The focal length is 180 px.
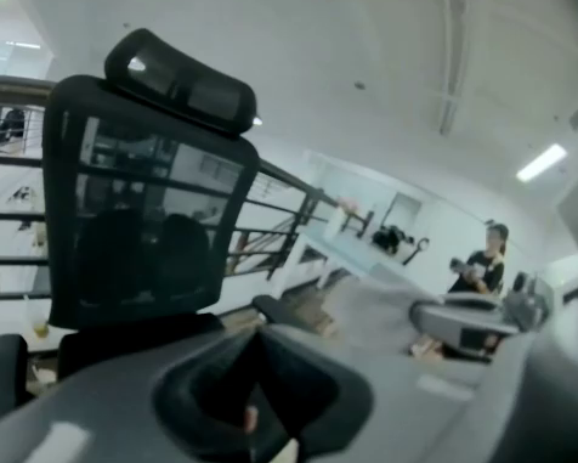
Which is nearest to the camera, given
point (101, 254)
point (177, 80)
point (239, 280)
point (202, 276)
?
point (101, 254)

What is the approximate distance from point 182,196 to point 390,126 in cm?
419.6

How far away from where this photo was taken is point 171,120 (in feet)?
1.011

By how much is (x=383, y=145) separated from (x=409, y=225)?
1749mm

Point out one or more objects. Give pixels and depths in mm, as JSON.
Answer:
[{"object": "office chair", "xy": [151, 218], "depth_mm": 319}]

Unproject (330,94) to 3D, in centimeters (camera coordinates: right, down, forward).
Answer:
(89.5, -262.2, 309.8)

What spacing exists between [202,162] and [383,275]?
0.421m

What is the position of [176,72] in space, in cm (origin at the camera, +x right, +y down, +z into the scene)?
(-22.6, -35.5, 27.6)

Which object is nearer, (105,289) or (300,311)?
(105,289)

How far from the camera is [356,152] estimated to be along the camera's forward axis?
3885mm

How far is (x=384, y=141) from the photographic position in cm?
343.5

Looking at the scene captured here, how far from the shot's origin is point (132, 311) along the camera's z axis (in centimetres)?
32.0

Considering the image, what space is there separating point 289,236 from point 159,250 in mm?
1171

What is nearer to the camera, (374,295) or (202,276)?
(374,295)

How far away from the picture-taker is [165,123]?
29.8 cm

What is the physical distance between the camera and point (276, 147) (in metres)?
5.052

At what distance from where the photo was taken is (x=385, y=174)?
3.717 meters

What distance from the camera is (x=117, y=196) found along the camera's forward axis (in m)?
0.254
